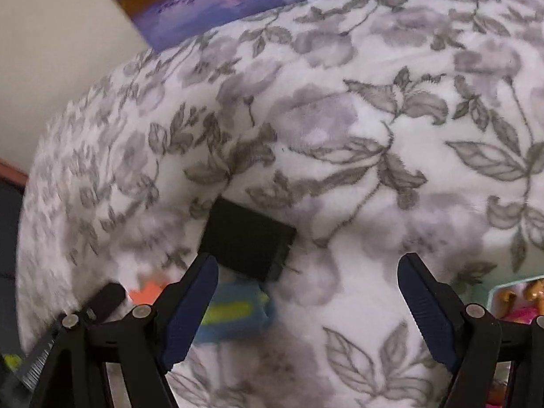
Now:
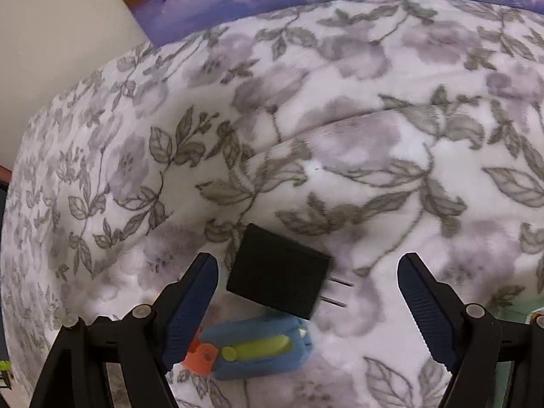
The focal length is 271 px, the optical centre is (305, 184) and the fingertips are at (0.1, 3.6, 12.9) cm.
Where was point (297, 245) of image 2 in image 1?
[262, 217]
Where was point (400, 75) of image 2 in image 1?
[365, 61]
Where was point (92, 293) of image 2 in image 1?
[96, 272]
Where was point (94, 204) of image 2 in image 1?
[102, 193]
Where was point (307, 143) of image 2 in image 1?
[272, 126]
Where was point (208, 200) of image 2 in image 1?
[191, 181]
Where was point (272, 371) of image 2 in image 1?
[239, 336]
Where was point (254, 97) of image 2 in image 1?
[235, 91]
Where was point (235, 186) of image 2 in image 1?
[212, 167]
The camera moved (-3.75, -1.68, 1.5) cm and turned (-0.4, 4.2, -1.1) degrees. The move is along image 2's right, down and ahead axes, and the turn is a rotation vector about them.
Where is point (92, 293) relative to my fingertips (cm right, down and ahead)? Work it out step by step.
Same point in image 1: (96, 272)
Lens distortion: too large to triangulate
Depth: about 18.1 cm
Right of the camera: about -20.2 cm
Down from the camera: about 10.3 cm
Offset = (right, down, depth) - fingertips = (-20.2, 10.3, 18.1) - (0.1, 3.6, 12.9) = (-20.3, 6.7, 5.2) cm
Between the fingers? no
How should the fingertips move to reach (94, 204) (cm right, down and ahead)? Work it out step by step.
Same point in image 1: (102, 193)
Lens distortion: too large to triangulate
Depth: about 22.2 cm
Right of the camera: about -22.3 cm
Down from the camera: about 2.0 cm
Offset = (right, down, depth) - fingertips = (-22.3, 2.0, 22.2) - (0.1, 3.6, 12.9) = (-22.4, -1.6, 9.3) cm
Between the fingers? no
